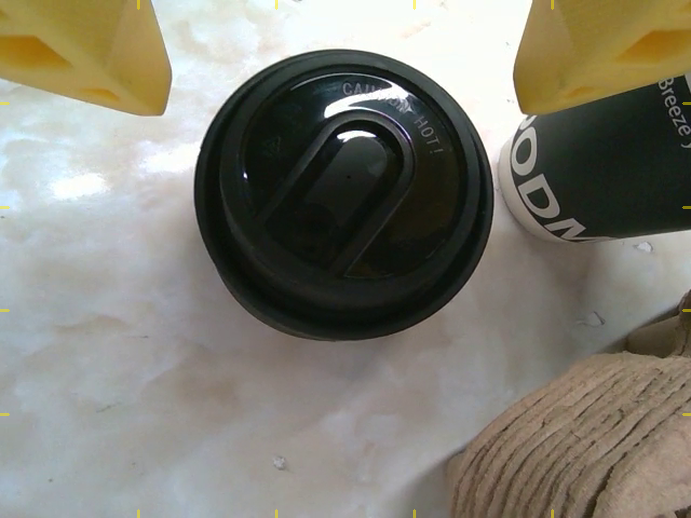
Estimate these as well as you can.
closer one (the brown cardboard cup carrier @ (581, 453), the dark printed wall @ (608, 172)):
the brown cardboard cup carrier
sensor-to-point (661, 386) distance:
0.105 m
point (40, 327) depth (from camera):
0.139 m
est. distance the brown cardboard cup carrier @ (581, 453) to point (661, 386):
0.028 m
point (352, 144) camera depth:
0.115 m
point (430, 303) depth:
0.120 m
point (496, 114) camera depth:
0.200 m
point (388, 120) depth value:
0.118 m
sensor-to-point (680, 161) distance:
0.115 m
